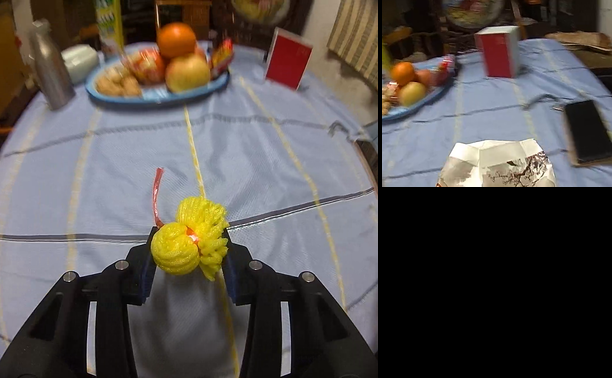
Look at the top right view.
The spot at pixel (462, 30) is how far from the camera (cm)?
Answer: 67.6 centimeters, roughly.
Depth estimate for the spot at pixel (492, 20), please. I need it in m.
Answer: 0.671 meters, roughly.
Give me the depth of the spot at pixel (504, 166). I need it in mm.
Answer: The depth is 113 millimeters.
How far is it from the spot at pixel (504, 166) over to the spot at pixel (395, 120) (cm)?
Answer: Somewhere around 51.2 centimeters.
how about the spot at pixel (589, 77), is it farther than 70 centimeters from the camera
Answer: no
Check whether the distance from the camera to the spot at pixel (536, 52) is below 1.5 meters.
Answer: yes
